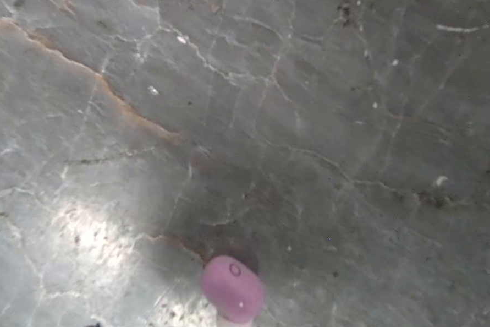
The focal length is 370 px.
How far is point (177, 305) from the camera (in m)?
0.13
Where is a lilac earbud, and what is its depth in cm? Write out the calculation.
Pixel: (231, 291)
Endpoints: (204, 267), (260, 314)
Span in pixels = √((260 - 204)² + (314 - 267)²) = 73 px
Real span ≈ 2.3 cm
Depth = focal length · real span / span in pixels = 370 · 2.3 / 73 = 11.7 cm
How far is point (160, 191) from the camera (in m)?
0.13
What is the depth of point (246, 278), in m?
0.12
